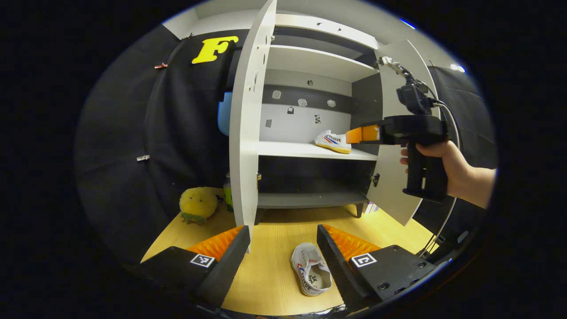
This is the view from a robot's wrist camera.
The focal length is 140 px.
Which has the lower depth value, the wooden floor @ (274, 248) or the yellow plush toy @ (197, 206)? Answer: the wooden floor
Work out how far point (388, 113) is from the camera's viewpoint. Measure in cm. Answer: Estimated at 39.5 cm.
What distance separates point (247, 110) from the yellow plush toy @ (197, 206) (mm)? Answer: Just about 455 mm.
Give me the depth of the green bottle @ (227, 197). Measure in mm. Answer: Around 558 mm.
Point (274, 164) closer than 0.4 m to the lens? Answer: no
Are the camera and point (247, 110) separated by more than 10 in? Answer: no
